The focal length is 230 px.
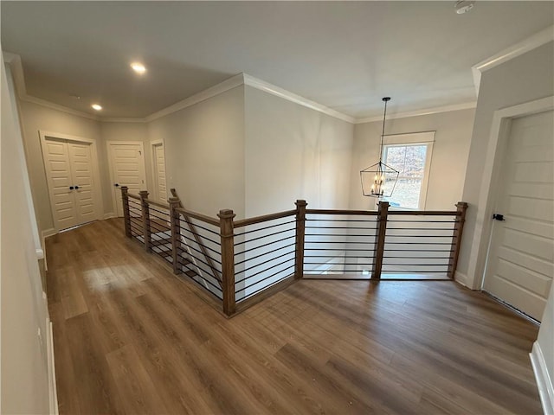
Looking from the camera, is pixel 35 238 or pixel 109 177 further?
pixel 109 177

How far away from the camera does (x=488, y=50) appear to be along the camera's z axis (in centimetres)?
230

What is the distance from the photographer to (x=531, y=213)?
2248 mm

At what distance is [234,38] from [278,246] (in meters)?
2.97

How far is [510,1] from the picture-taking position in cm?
167

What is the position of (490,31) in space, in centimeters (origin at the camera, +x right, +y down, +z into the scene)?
(191, -157, 202)

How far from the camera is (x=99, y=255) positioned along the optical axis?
137 inches

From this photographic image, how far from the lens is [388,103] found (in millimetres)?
4023

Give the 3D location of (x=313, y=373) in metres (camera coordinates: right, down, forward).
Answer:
(0.26, 1.17, 1.60)

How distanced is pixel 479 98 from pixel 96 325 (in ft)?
15.3

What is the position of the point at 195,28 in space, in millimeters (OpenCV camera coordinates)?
(-733, -1610, 2023)

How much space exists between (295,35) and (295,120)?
5.66ft

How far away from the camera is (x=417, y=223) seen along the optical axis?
4488mm

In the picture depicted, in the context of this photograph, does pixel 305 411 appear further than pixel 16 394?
Yes

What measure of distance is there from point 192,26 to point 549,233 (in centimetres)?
379

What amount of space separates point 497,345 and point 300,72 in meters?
3.39

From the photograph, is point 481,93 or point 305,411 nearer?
point 305,411

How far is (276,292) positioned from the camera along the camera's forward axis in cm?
256

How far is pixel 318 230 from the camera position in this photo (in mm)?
4875

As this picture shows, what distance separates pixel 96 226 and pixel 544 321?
6.91m

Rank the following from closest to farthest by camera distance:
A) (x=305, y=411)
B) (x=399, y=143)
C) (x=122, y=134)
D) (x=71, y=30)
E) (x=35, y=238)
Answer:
(x=305, y=411), (x=71, y=30), (x=35, y=238), (x=399, y=143), (x=122, y=134)

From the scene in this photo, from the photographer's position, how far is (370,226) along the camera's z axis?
5.66 m

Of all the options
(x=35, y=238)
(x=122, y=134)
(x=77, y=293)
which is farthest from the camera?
(x=122, y=134)
